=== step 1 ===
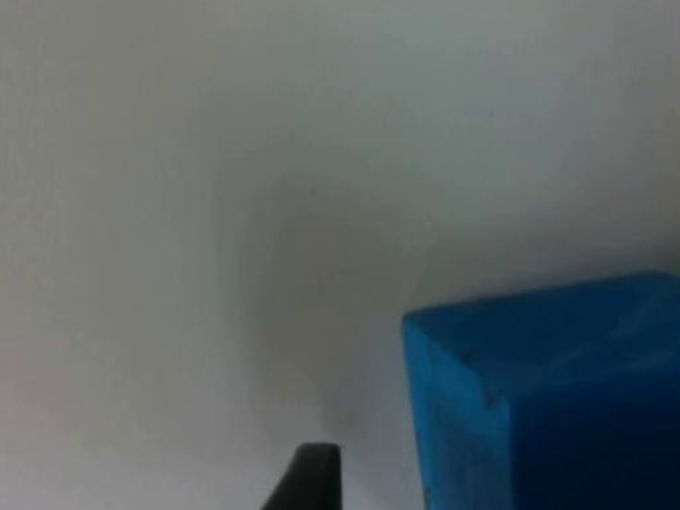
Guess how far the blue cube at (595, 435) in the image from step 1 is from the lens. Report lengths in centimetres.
About 9.6 cm.
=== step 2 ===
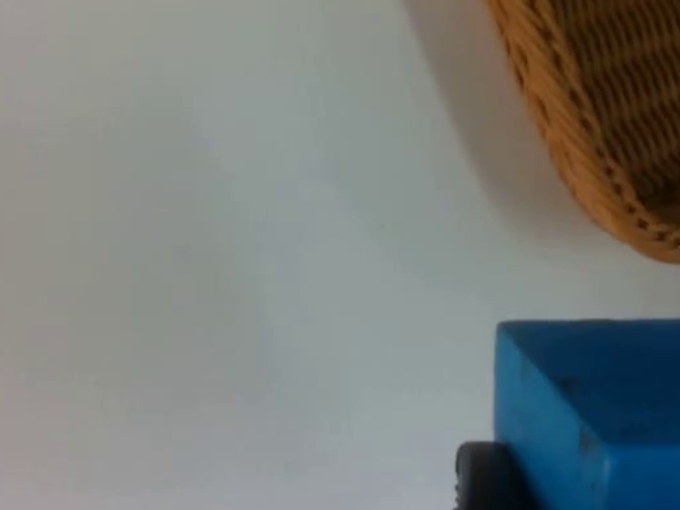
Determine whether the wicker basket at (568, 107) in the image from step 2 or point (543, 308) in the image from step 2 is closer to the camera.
The wicker basket at (568, 107) in the image from step 2.
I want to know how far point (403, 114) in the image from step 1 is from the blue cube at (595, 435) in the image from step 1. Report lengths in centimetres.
About 6.6 cm.
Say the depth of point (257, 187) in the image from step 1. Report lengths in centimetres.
About 13.6 cm.
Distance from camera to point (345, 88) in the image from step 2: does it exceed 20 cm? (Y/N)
Y.
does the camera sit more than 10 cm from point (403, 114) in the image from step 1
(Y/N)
Y.
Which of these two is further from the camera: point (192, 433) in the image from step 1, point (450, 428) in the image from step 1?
Point (192, 433) in the image from step 1.
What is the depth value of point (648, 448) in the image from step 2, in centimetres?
About 7.8 cm.
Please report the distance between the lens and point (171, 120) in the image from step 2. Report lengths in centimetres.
About 34.0 cm.
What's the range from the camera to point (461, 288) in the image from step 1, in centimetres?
About 14.4 cm.
